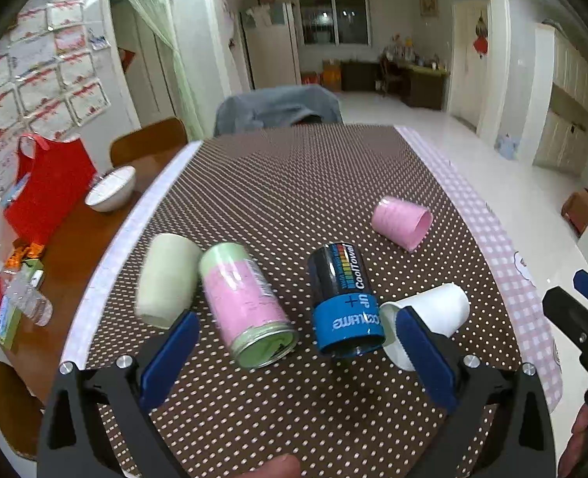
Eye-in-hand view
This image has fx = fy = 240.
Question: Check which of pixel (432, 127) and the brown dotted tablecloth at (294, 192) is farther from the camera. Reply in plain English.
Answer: My answer is pixel (432, 127).

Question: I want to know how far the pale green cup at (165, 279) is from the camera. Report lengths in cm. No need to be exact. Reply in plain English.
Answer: The pale green cup at (165, 279) sits about 24 cm away.

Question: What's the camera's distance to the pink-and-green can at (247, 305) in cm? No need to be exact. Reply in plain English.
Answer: The pink-and-green can at (247, 305) sits about 21 cm away.

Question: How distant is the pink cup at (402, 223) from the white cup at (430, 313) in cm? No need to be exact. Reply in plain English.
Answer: Looks like 14 cm.

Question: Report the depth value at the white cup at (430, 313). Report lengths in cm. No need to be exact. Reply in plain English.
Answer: 18 cm or so.

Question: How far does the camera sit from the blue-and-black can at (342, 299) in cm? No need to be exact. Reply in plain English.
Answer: 21 cm from the camera.

